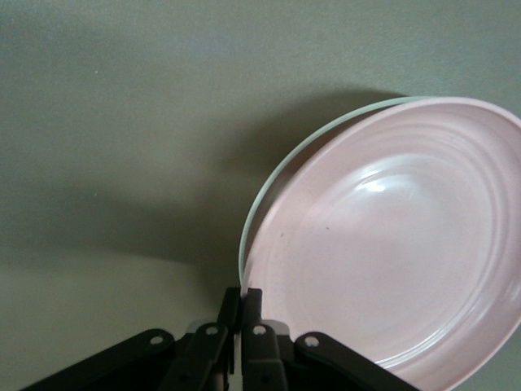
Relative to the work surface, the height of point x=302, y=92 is 0 millimetres.
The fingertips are 56 millimetres off the work surface.
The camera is 185 millimetres above the work surface.
